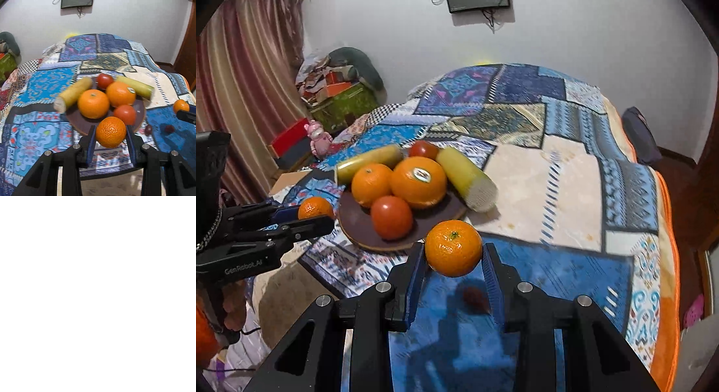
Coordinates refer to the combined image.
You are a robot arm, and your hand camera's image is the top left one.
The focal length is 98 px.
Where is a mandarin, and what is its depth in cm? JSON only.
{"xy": [111, 131], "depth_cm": 9.9}
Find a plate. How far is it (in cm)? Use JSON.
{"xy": [141, 110], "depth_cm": 23.1}
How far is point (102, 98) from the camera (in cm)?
19.2
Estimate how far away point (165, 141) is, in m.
0.19
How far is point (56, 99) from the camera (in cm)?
16.7
